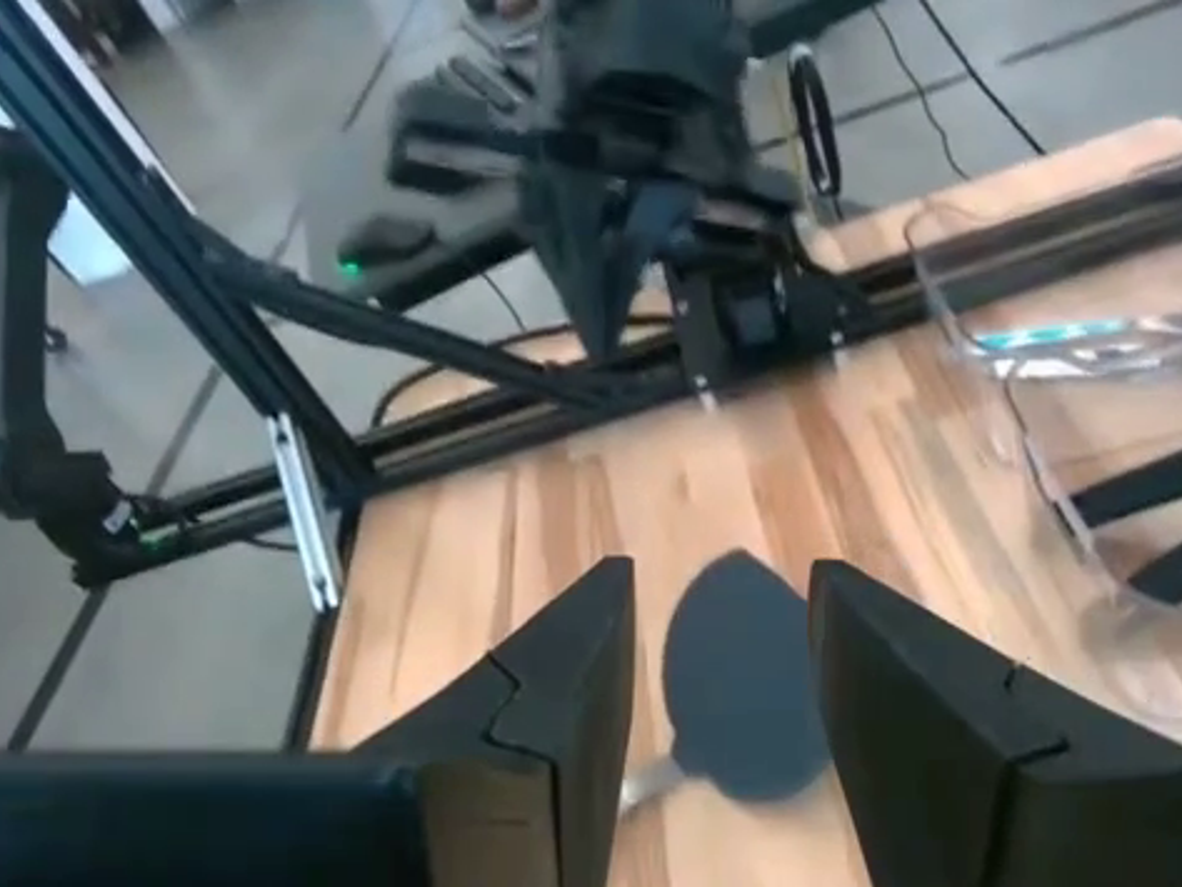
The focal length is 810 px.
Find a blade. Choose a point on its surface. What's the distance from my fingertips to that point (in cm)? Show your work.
Where the fingertips would meet: pixel (726, 592), depth ~ 10.9 cm
Blade: pixel (740, 675), depth ~ 42.6 cm
Forward = object depth - fingertip depth = 42.6 - 10.9 = 31.7 cm
Right of the fingertips ~ 3.8 cm
Down from the fingertips ~ 9.8 cm
Total distance = sqrt(forward**2 + right**2 + down**2) = sqrt(31.7**2 + 3.8**2 + 9.8**2) = 33.4 cm
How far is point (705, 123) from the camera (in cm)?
35.7
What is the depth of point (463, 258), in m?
0.856
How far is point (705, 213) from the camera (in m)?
0.385
